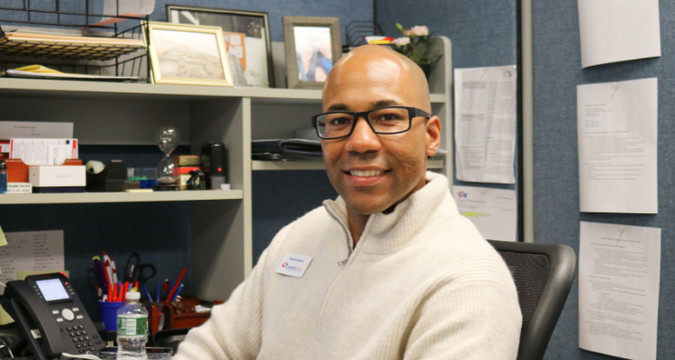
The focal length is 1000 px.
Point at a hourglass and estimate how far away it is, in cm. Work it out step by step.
Pixel: (167, 163)
Opposite edges: (167, 126), (167, 189)
Apparent size = 189 - 126 = 63 px
Actual size ≈ 14.4 cm
Distance from the camera = focal length · actual size / apparent size = 1000 · 14.4 / 63 = 228.6 cm
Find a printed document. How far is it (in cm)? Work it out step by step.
Pixel: (616, 147)
Opposite edges: (616, 211), (620, 82)
Apparent size = √((620 - 616)² + (211 - 82)²) = 129 px
Actual size ≈ 26.6 cm
Distance from the camera = focal length · actual size / apparent size = 1000 · 26.6 / 129 = 206.2 cm
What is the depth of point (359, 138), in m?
1.625
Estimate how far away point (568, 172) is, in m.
2.151
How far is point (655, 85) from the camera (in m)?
1.979
